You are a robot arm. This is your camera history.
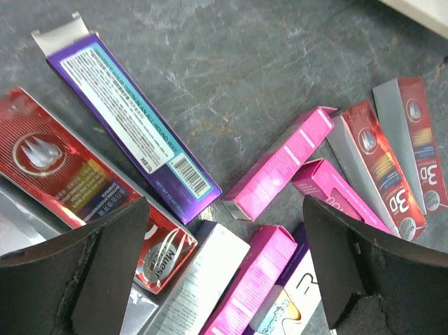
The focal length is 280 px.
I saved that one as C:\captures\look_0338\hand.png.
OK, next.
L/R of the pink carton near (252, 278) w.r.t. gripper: Right.
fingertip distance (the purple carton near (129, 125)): 13.7 centimeters.
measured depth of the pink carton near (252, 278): 26.7 centimeters.
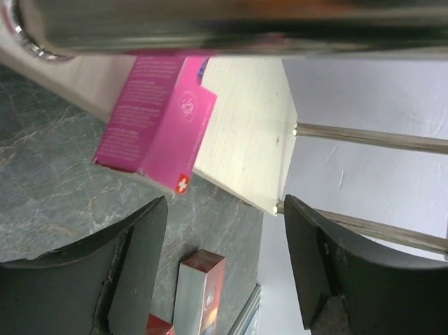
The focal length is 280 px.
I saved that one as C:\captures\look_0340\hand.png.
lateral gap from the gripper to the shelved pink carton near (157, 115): Left by 3.0 centimeters.
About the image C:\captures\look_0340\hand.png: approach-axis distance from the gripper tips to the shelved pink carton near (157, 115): 1.6 centimeters.
